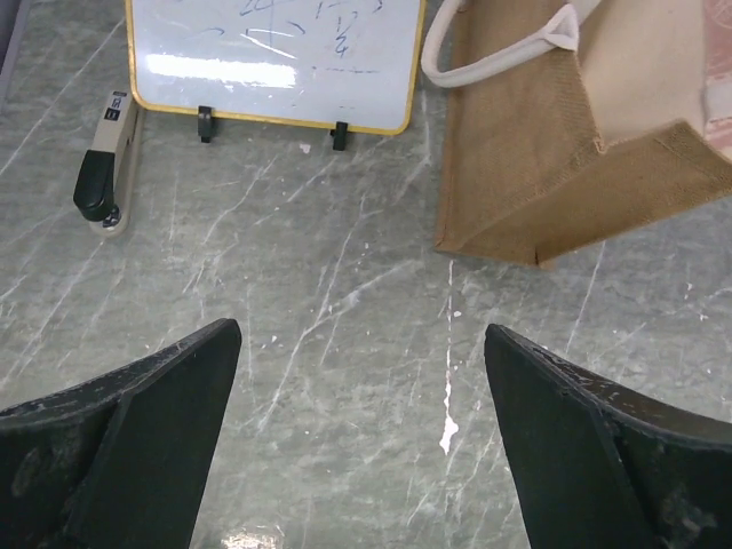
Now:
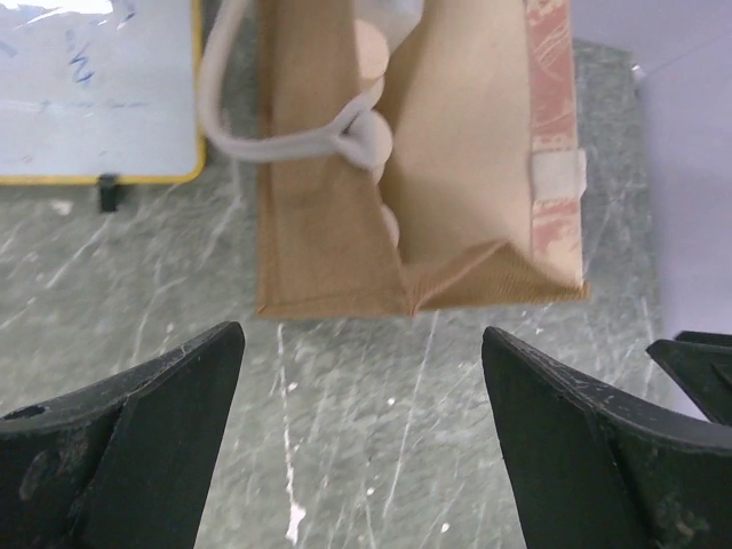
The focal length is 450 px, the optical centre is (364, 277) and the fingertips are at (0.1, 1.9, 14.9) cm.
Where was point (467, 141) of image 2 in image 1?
[640, 89]
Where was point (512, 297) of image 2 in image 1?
[683, 204]
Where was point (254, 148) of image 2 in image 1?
[467, 70]
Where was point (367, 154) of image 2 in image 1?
[573, 42]
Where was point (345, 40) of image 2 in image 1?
out of view
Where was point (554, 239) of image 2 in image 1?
[727, 145]
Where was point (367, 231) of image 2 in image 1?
[567, 108]
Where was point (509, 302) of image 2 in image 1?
[680, 211]
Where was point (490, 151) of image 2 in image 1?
[662, 94]
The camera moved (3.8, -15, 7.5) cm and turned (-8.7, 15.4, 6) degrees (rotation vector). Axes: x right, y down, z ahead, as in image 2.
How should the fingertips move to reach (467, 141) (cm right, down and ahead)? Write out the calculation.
Match in image 1: (640, 89)
Lens distortion: small
Corrected for the turn = (640, 89) rotated by (8.7, -15.4, -6) degrees = (486, 9)
Shift in y = 9 - 141 = -132 px
Pixels from centre = 9 - 277 = -268 px
Depth = (focal length * move down - pixels from centre * move ahead) / shift = (450 * (-15) - (-268) * 7.5) / (-132) = (-6750 - (-2010)) / (-132) = -4740 / (-132) = 35.9 cm
Right of the camera = (x - centre x) * depth / focal length = (467 - 364) * 35.9 / 450 = 8.2 cm
Down from the camera = (y - centre y) * depth / focal length = (141 - 277) * 35.9 / 450 = -10.8 cm
Offset = (right, down, depth) - fingertips = (8.2, -10.8, 35.9) - (0.1, 1.9, 14.9) = (8.1, -12.7, 21.0) cm
Would closing now pinch that exact spot? no
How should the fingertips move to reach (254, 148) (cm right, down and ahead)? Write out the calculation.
Match in image 1: (467, 70)
Lens distortion: small
Corrected for the turn = (467, 70) rotated by (8.7, -15.4, -6) degrees = (321, -19)
Shift in y = -19 - 148 = -167 px
Pixels from centre = -19 - 277 = -296 px
Depth = (focal length * move down - pixels from centre * move ahead) / shift = (450 * (-15) - (-296) * 7.5) / (-167) = (-6750 - (-2220)) / (-167) = -4530 / (-167) = 27.1 cm
Right of the camera = (x - centre x) * depth / focal length = (254 - 364) * 27.1 / 450 = -6.6 cm
Down from the camera = (y - centre y) * depth / focal length = (148 - 277) * 27.1 / 450 = -7.8 cm
Offset = (right, down, depth) - fingertips = (-6.6, -7.8, 27.1) - (0.1, 1.9, 14.9) = (-6.7, -9.7, 12.2) cm
Would closing now pinch that exact spot? no
